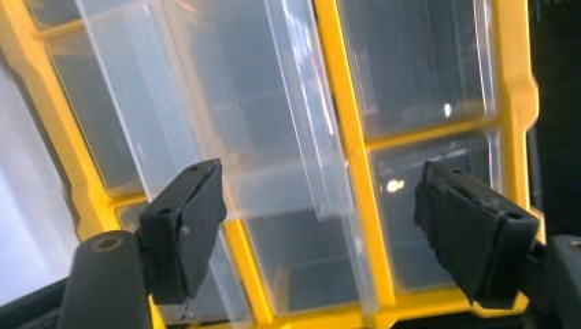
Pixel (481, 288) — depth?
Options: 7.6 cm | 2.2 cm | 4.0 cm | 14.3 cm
7.6 cm
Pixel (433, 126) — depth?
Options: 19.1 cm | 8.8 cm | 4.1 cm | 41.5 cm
19.1 cm
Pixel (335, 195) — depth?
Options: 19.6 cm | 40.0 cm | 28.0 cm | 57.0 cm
19.6 cm
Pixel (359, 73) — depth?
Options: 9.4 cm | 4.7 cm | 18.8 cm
18.8 cm
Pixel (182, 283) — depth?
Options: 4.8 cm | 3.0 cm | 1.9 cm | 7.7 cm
7.7 cm
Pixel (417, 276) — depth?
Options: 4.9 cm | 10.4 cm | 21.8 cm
21.8 cm
